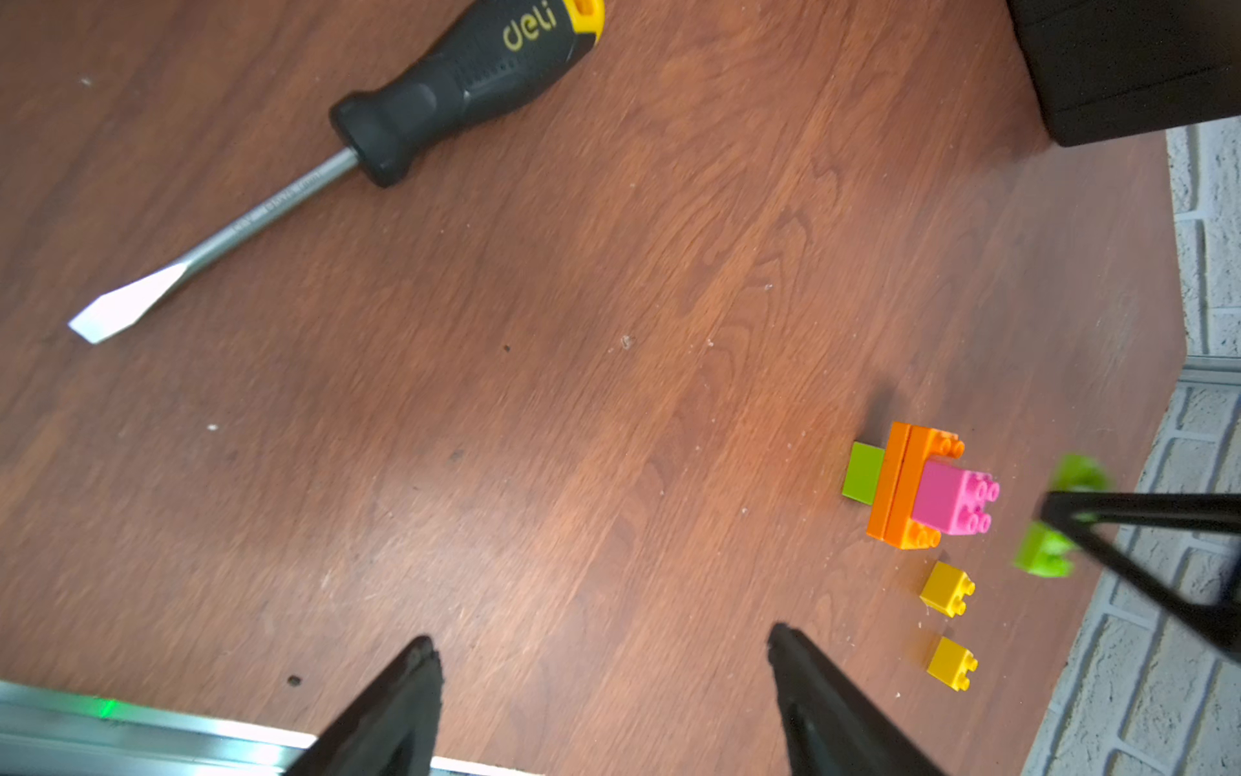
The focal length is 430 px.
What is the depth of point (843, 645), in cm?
29.2
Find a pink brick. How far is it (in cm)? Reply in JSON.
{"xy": [954, 491], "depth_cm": 23.0}
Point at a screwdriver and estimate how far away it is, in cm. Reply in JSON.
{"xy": [510, 44], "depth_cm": 12.3}
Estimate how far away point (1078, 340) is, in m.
0.411
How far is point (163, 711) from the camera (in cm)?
13.0
